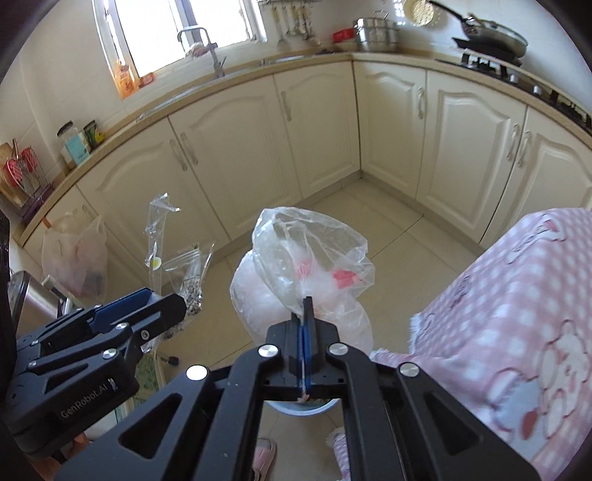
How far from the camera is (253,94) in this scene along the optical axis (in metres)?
0.708

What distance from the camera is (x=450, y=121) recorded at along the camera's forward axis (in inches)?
24.42

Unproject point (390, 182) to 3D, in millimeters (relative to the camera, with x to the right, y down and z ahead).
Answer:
(506, -355, 1150)

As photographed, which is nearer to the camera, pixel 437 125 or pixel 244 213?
pixel 437 125

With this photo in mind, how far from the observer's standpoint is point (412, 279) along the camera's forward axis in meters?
0.872

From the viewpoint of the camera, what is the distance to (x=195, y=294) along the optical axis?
14.4 centimetres

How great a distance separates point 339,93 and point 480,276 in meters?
1.026

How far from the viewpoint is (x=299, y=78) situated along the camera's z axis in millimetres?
750

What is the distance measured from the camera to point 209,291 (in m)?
1.014

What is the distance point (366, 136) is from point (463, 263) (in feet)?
2.676

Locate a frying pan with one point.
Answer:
(492, 35)

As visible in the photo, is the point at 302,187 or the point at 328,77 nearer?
the point at 328,77

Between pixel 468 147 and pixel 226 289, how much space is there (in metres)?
1.190

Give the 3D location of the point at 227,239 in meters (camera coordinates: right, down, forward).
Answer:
(-0.341, -0.041, 1.067)

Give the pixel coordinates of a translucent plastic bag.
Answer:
[306, 266]

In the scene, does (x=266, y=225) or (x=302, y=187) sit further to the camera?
(x=302, y=187)

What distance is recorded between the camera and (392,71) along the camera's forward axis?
68.3cm

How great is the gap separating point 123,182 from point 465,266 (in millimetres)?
1456

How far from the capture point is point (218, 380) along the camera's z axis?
66mm
